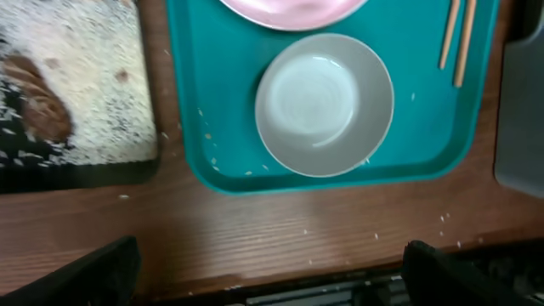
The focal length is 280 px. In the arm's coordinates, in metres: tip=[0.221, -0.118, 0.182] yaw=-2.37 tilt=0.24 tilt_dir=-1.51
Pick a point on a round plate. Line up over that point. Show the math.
Round plate: pixel (325, 102)
Going straight down, the gripper lands at: (242, 135)
Offset right in the picture ≈ 0.084 m
Offset up in the picture ≈ 0.033 m
Picture right, in the arm's axes = (cos(yaw), sin(yaw)) = (cos(-2.37), sin(-2.37)) = (-0.717, -0.697)
Picture up, in the arm's axes = (-sin(yaw), cos(yaw)) = (0.697, -0.717)
Move = offset right × picture right + offset up × picture up = 0.084 × (-0.717, -0.697) + 0.033 × (0.697, -0.717) = (-0.037, -0.082) m
Goal = tip + move = (0.221, -0.118) + (-0.037, -0.082) = (0.184, -0.200) m
Length of the move = √((-0.037)² + (-0.082)²) = 0.090 m
Lined up before the move (within 0.02 m)? 0.090 ≥ 0.02, so no
